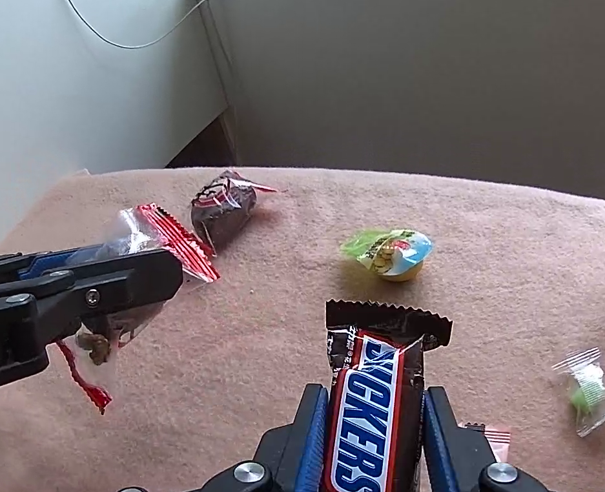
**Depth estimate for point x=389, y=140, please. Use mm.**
729 mm

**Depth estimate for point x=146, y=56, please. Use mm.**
597 mm

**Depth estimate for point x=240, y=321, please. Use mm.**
213 mm

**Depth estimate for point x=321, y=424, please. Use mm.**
99 mm

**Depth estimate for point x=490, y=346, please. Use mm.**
165 mm

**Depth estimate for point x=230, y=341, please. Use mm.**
205 mm

